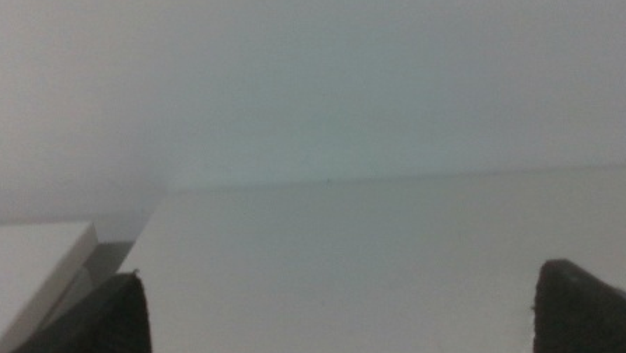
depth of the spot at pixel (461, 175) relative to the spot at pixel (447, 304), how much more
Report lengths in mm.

199

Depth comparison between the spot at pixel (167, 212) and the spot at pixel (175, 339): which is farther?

spot at pixel (167, 212)

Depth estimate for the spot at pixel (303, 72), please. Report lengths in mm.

633

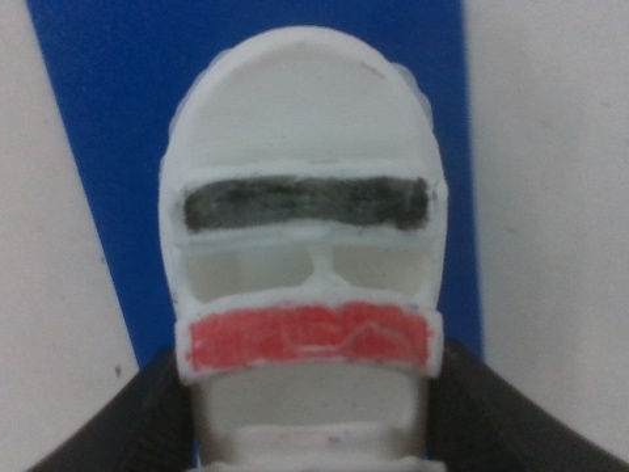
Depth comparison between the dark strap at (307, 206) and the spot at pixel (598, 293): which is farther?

spot at pixel (598, 293)

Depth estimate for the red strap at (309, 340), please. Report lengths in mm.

89

